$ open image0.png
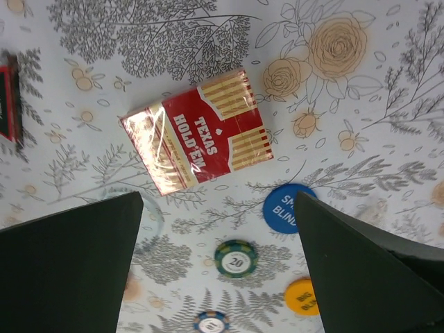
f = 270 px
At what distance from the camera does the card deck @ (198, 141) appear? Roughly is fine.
0.19 m
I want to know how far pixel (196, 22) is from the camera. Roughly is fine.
0.18 m
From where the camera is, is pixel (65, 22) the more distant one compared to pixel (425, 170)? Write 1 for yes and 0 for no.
0
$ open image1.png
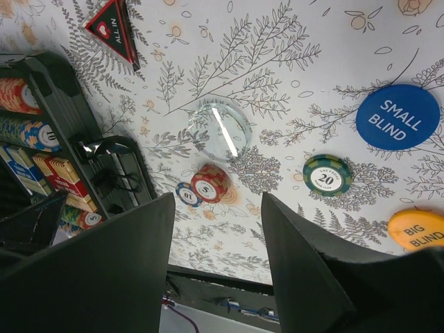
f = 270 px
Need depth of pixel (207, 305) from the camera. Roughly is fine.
0.55 m
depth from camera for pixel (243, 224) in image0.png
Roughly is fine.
0.24 m
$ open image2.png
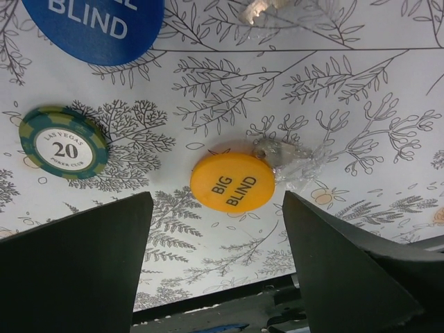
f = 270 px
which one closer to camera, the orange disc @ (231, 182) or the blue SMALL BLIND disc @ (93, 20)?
the blue SMALL BLIND disc
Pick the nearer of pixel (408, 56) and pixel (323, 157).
pixel (408, 56)
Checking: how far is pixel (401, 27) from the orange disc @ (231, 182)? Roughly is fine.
0.10 m
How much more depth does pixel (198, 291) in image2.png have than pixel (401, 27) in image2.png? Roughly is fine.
0.15 m
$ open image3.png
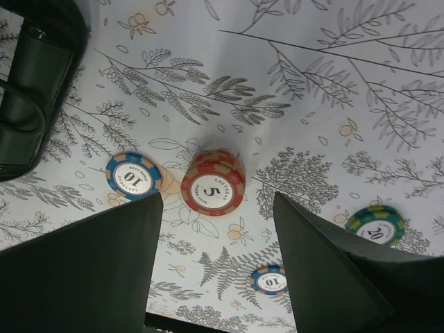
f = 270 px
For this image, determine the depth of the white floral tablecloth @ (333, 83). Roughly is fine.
0.15 m
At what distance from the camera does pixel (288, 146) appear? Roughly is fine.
0.17 m
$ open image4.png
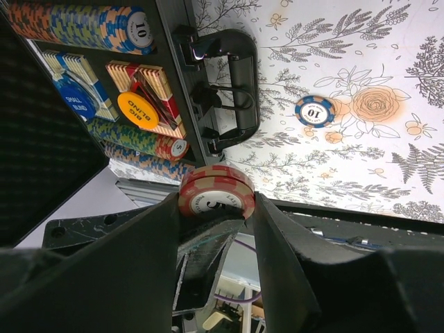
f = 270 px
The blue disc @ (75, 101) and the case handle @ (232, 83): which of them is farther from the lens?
the blue disc
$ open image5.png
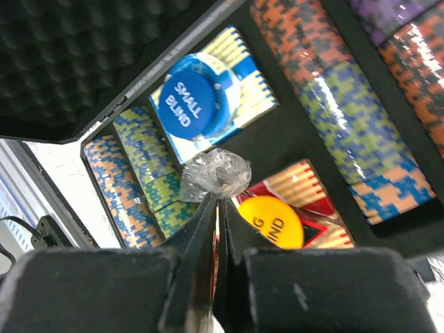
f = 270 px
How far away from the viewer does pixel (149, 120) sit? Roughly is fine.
0.24 m
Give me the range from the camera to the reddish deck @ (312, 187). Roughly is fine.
0.17 m
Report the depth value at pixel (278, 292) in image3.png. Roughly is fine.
0.25 m
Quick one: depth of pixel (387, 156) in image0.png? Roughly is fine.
0.22 m
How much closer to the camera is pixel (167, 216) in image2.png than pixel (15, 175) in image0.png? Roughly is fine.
0.04 m
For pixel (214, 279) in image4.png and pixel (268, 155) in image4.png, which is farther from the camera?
pixel (268, 155) in image4.png
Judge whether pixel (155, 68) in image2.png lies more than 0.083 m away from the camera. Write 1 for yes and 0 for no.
1
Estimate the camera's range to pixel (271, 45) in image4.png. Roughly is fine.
0.25 m
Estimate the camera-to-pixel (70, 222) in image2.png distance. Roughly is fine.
0.09 m
